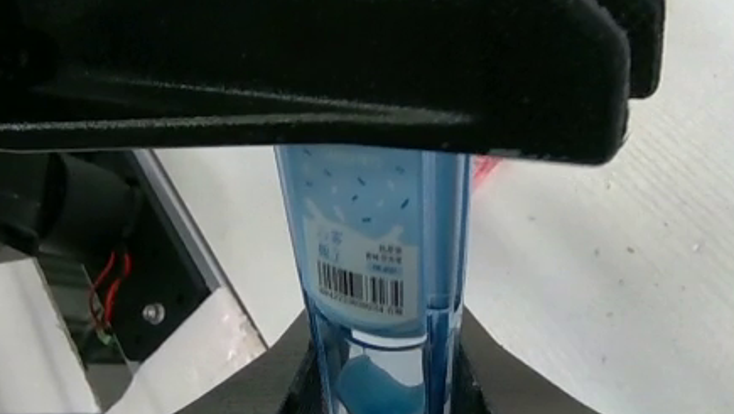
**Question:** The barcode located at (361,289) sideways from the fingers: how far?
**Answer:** 0.003 meters to the left

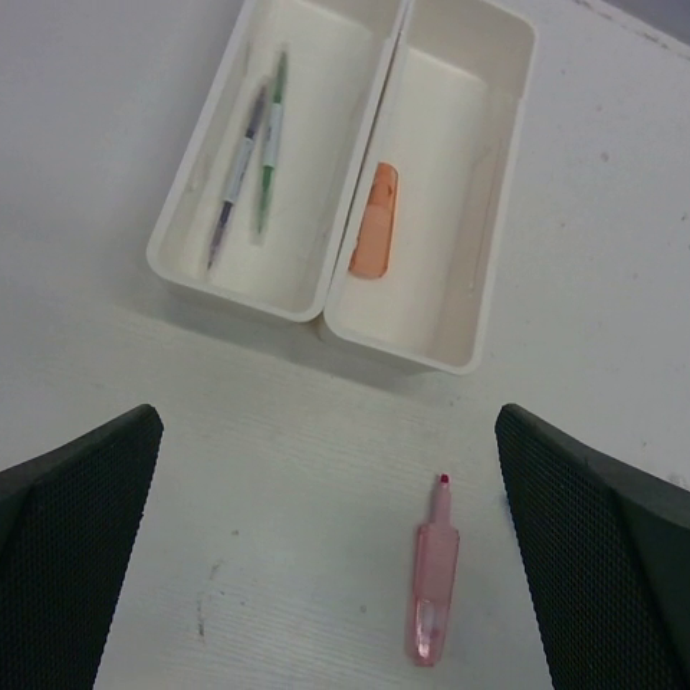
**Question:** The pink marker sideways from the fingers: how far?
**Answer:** 0.060 meters to the right

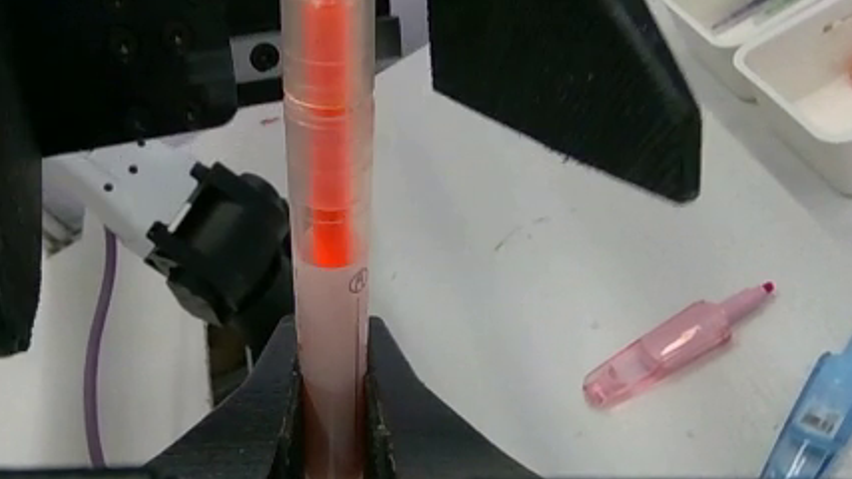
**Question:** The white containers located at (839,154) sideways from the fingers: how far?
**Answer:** 0.257 meters to the right

